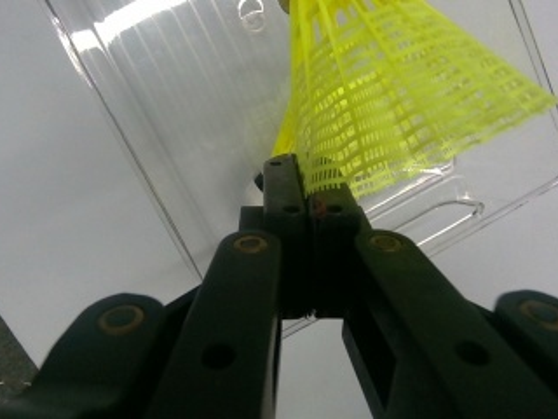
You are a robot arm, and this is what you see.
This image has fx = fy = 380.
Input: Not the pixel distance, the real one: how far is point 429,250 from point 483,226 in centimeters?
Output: 3.9 centimeters.
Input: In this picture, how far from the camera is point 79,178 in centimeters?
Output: 19.8 centimeters.
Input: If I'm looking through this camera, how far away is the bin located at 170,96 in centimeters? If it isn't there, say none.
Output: 19.9 centimeters.
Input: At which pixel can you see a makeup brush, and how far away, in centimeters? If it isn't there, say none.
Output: none
